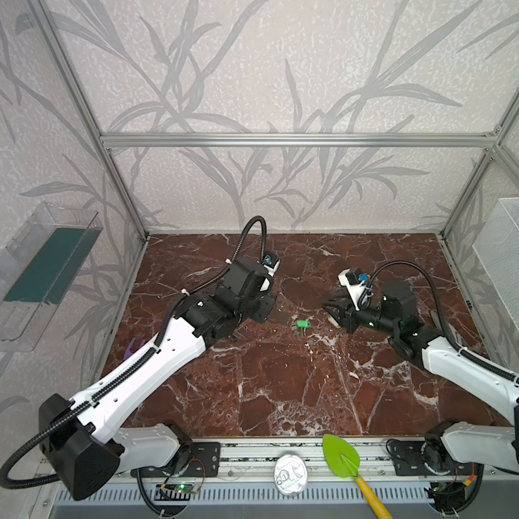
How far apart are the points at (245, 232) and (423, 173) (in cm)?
80.3
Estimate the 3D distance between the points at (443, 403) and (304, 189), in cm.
77.9
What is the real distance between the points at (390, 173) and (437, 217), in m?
0.305
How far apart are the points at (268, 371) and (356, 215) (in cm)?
67.3
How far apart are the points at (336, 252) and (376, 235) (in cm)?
19.0
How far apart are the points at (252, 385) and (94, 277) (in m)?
0.580
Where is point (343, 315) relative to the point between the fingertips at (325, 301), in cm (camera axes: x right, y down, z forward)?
3.2, 2.3, -7.1
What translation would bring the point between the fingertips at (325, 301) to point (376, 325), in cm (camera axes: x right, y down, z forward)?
10.0, 3.8, -10.9
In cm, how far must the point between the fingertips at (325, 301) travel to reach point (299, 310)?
22.0
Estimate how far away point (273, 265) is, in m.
0.667
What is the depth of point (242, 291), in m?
0.554
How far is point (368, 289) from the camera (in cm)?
70.8
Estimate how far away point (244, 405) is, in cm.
83.6
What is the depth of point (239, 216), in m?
1.229
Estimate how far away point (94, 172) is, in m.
0.973
